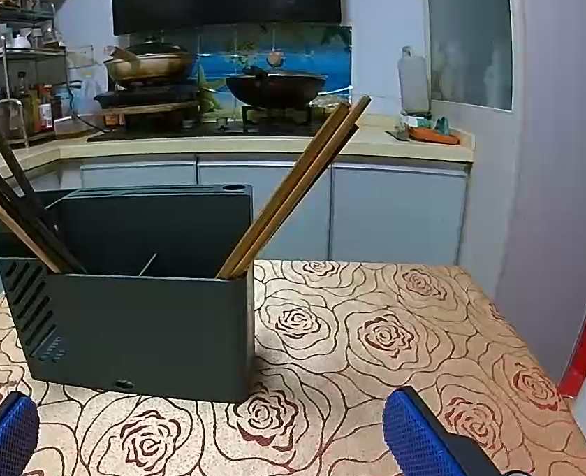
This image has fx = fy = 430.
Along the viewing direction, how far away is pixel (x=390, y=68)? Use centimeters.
156.3cm
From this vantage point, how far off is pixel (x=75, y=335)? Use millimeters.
315mm
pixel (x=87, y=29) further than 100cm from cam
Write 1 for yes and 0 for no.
1
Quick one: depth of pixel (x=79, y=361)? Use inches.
12.8in
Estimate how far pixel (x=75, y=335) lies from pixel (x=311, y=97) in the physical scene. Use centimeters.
117.0cm
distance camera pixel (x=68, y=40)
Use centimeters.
153.1cm
